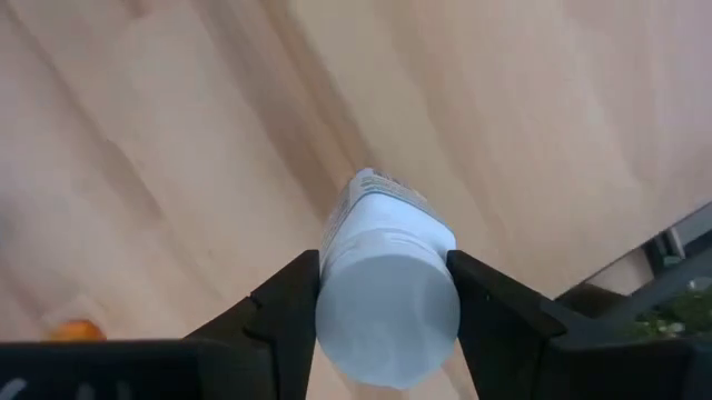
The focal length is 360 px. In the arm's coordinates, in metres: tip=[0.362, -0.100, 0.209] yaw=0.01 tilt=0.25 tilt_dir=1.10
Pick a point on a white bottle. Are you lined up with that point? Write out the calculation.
White bottle: pixel (389, 300)
Where the gripper would land: (387, 263)
Offset right in the picture ≈ -0.004 m
Offset up in the picture ≈ -0.003 m
Picture right, in the arm's axes = (cos(yaw), sin(yaw)) = (cos(0.01), sin(0.01)) = (1.000, 0.010)
Picture up, in the arm's axes = (-sin(yaw), cos(yaw)) = (-0.010, 1.000)
Move = offset right × picture right + offset up × picture up = -0.004 × (1.000, 0.010) + (-0.003) × (-0.010, 1.000) = (-0.004, -0.003) m
New position = tip + move = (0.362, -0.100) + (-0.004, -0.003) = (0.358, -0.103) m
Distance to move = √((-0.004)² + (-0.003)²) = 0.005 m
Lined up (within 0.02 m)? 0.005 < 0.02, so yes
